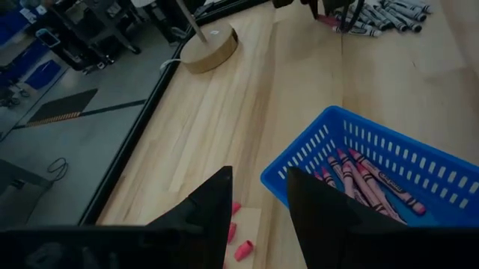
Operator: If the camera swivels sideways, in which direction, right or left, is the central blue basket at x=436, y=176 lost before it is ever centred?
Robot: left
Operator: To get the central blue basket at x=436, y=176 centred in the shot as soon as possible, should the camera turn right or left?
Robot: right
